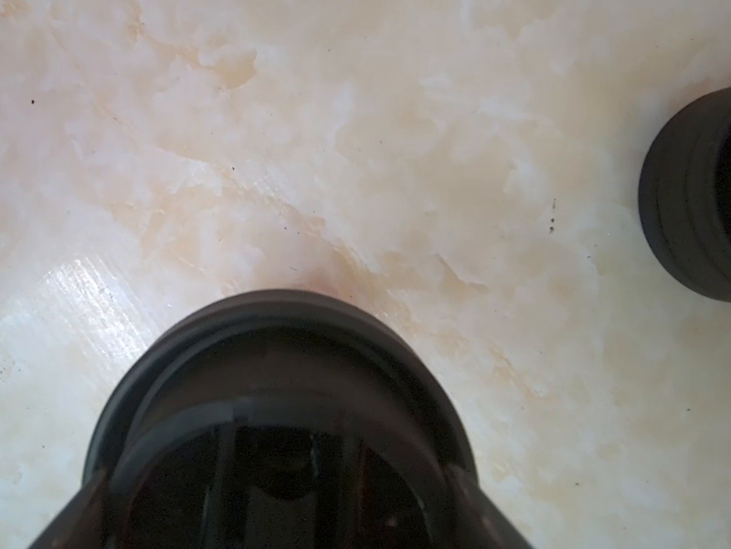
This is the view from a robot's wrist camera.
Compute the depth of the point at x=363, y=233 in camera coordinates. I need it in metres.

0.215 metres.

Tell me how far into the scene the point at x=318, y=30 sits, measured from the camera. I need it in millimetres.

203 millimetres.

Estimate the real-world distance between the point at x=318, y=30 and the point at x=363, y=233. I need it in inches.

3.6 inches.

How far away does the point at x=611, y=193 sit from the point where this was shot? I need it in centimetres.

23.3 centimetres.

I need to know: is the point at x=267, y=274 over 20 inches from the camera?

Nope.

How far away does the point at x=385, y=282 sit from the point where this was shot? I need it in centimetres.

21.9 centimetres.

